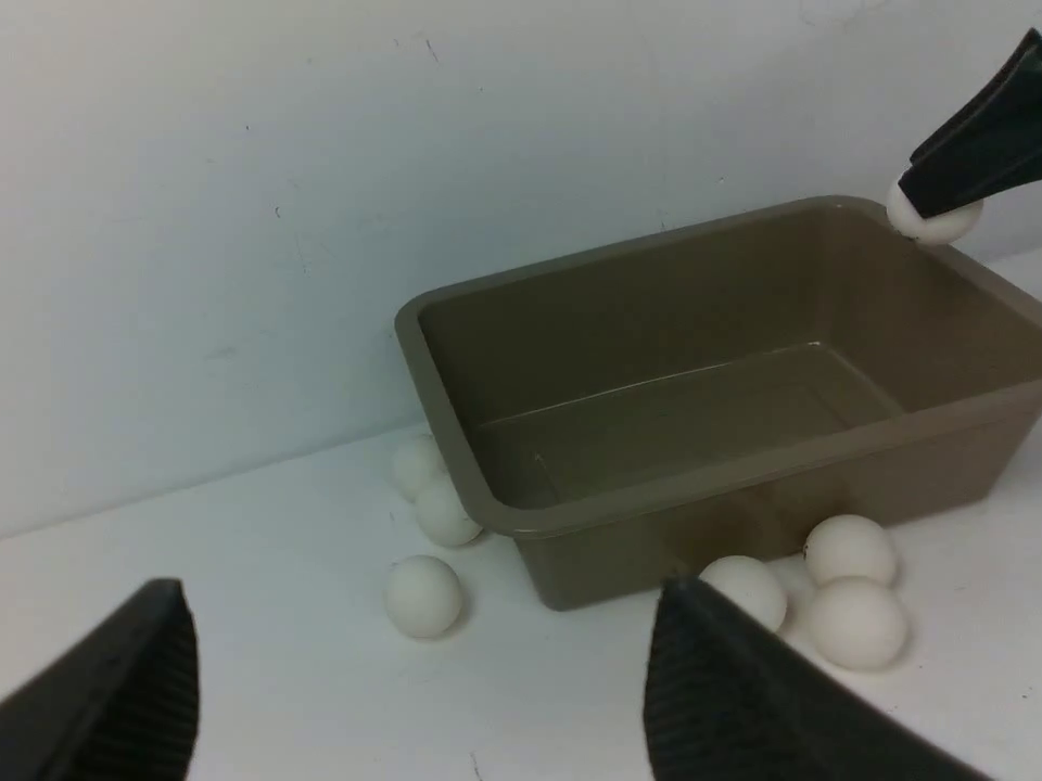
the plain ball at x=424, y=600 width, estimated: 4 centimetres
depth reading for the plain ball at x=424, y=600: 51 centimetres
